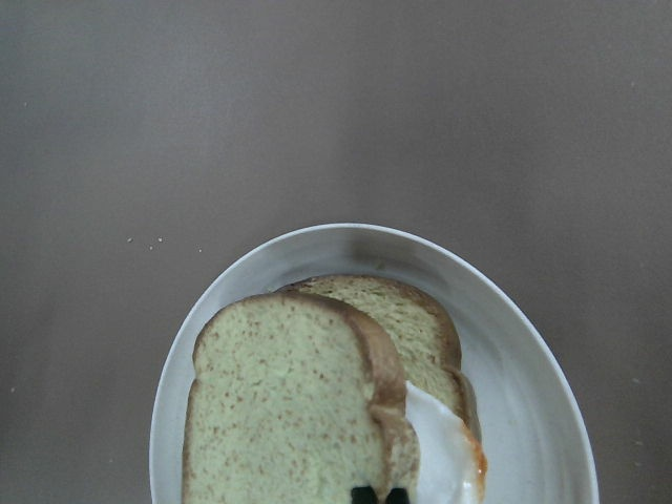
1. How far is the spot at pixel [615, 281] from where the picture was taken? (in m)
0.183 m
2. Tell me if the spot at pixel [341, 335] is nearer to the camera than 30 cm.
Yep
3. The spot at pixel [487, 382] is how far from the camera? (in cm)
19.2 cm
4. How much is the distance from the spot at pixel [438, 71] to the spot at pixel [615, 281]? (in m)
0.123 m
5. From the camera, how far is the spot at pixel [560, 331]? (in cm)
18.9 cm
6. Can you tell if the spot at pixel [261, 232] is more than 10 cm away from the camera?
Yep
